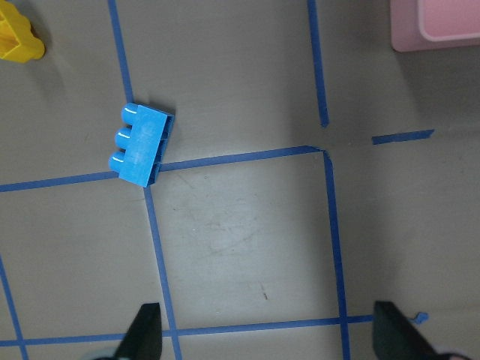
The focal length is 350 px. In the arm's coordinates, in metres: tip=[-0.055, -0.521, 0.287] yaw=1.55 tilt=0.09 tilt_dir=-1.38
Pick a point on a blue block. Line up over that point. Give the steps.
Blue block: pixel (142, 140)
Going straight down, the gripper lands at: (273, 195)
Offset right in the picture ≈ -0.157 m
Offset up in the picture ≈ 0.075 m
Picture right, in the arm's axes = (cos(yaw), sin(yaw)) = (cos(1.55), sin(1.55)) = (0.021, 1.000)
Picture up, in the arm's axes = (-sin(yaw), cos(yaw)) = (-1.000, 0.021)
Move = offset right · picture right + offset up · picture up = -0.157 · (0.021, 1.000) + 0.075 · (-1.000, 0.021) = (-0.078, -0.155) m
New position = tip + move = (-0.055, -0.521) + (-0.078, -0.155) = (-0.133, -0.676) m
Distance to move = √((-0.078)² + (-0.155)²) = 0.174 m
Already lined up (within 0.02 m)? 0.174 ≥ 0.02, so no
